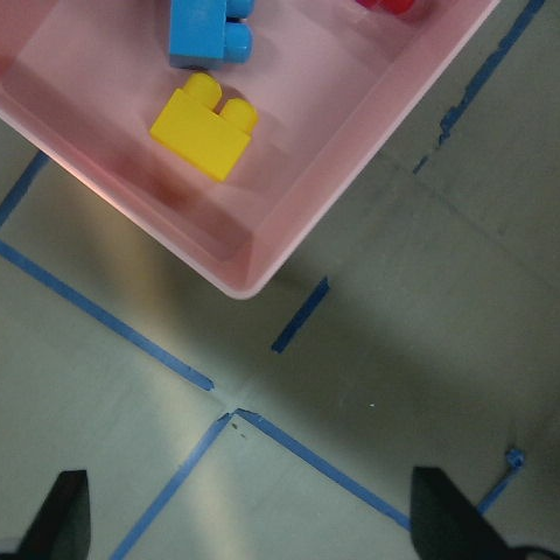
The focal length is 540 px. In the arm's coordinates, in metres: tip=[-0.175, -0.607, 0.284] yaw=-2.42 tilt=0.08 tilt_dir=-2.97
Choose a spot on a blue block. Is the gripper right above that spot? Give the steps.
Blue block: pixel (205, 40)
Going straight down, the gripper lands at: (203, 302)
Gap right in the picture ≈ 0.002 m
Gap up in the picture ≈ 0.190 m
Picture right, in the arm's axes = (cos(yaw), sin(yaw)) = (cos(-2.42), sin(-2.42)) = (-0.751, -0.661)
Picture up, in the arm's axes = (-sin(yaw), cos(yaw)) = (0.661, -0.751)
Move = gap right × picture right + gap up × picture up = 0.002 × (-0.751, -0.661) + 0.190 × (0.661, -0.751) = (0.124, -0.144) m
Target = tip + move = (-0.175, -0.607) + (0.124, -0.144) = (-0.051, -0.751) m
Length of the move = √(0.124² + (-0.144)²) = 0.190 m
Lined up (within 0.02 m)? 0.190 ≥ 0.02, so no
